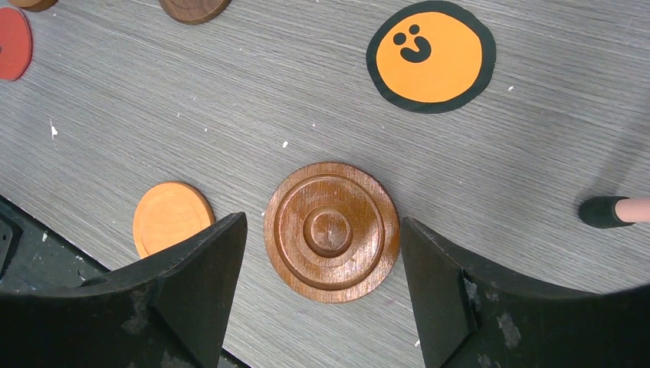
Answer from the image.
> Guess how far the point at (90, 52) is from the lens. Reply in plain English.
The point at (90, 52) sits about 344 mm away.
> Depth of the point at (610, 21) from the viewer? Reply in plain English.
Looks like 212 mm.
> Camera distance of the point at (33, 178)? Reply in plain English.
Depth: 369 mm.
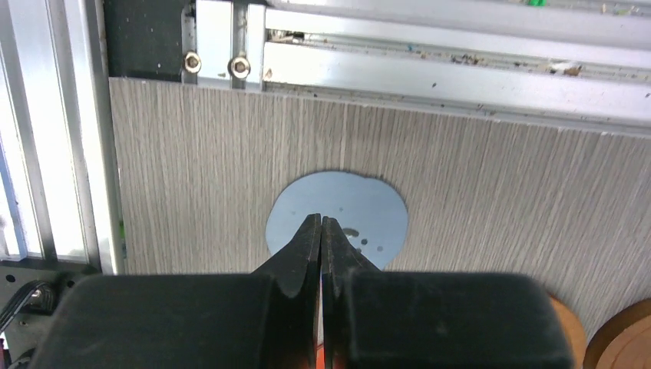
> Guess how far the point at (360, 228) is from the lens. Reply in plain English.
The point at (360, 228) sits about 210 mm away.
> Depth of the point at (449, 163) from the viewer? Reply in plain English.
Looks like 196 mm.
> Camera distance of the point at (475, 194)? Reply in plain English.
Depth: 201 mm.
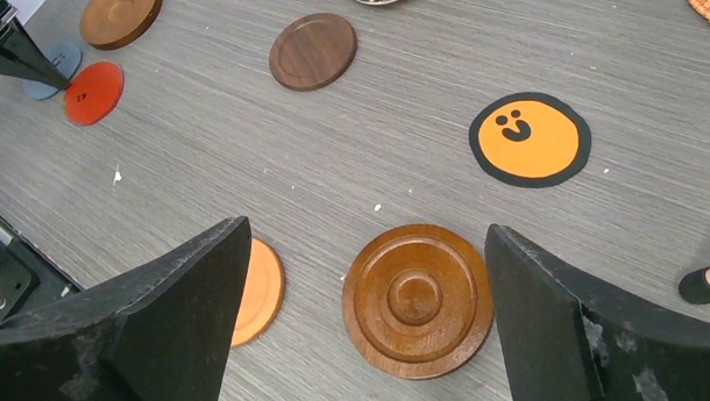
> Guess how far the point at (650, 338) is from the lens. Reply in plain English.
The point at (650, 338) sits about 63 mm away.
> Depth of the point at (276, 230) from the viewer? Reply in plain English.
Looks like 427 mm.
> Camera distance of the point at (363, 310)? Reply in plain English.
Depth: 368 mm.
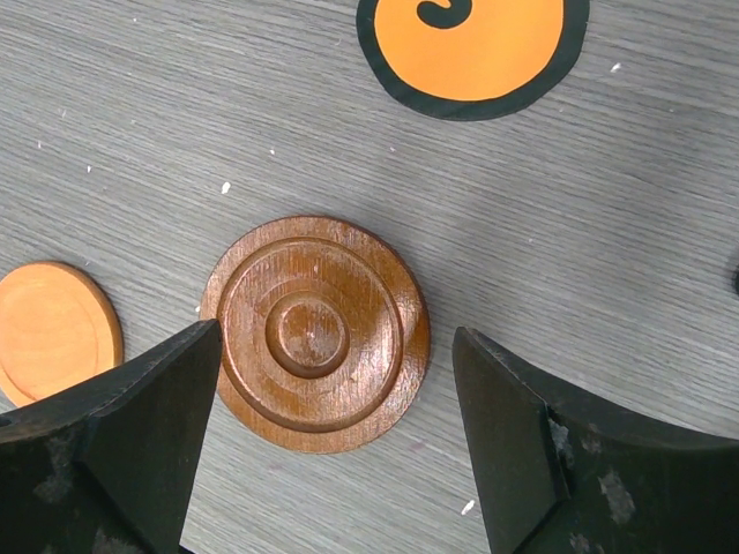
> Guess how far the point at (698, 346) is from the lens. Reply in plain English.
The point at (698, 346) sits about 200 mm away.
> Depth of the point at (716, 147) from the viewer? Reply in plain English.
Looks like 193 mm.
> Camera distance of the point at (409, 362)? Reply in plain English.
Depth: 216 mm.
